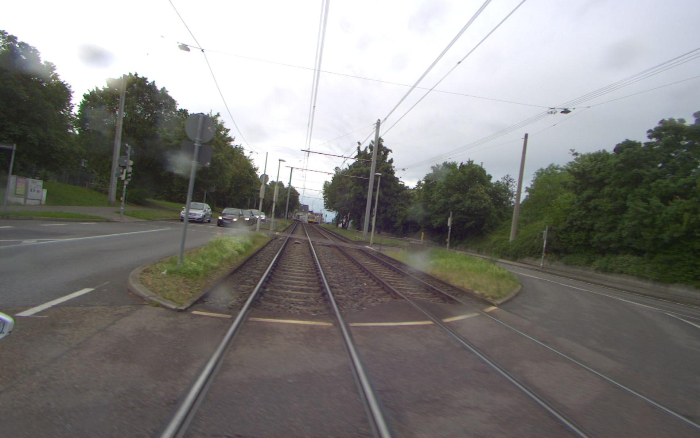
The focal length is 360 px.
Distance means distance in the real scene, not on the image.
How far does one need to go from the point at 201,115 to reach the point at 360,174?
112 ft

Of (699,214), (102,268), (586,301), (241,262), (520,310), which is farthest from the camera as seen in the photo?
(699,214)

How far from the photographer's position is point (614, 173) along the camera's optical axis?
25.2 meters

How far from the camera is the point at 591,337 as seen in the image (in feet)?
21.2

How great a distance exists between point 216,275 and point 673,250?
2561 cm

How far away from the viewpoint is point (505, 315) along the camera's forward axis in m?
7.56

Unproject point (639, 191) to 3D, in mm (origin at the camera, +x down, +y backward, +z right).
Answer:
(-2233, -22303, 17863)

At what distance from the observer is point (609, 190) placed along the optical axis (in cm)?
2439

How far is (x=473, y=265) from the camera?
16581 millimetres

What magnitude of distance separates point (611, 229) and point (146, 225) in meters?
33.5

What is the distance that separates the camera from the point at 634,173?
73.8 feet

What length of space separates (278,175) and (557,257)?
2363 cm

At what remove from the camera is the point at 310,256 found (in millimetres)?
15988

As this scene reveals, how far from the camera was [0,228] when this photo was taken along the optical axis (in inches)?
474

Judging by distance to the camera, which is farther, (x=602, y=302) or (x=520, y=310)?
(x=602, y=302)

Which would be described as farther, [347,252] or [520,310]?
[347,252]

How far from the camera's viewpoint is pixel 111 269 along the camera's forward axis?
7.26 meters

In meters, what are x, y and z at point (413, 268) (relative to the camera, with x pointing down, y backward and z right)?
(1.56, -14.81, 2.56)

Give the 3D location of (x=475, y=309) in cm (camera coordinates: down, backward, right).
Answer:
(170, -788, 271)

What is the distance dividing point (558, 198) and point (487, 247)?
8431 mm

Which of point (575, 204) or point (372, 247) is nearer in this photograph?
point (372, 247)

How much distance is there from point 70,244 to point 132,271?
453 cm

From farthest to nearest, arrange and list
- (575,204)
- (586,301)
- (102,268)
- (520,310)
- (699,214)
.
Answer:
(575,204) > (699,214) > (586,301) > (520,310) > (102,268)
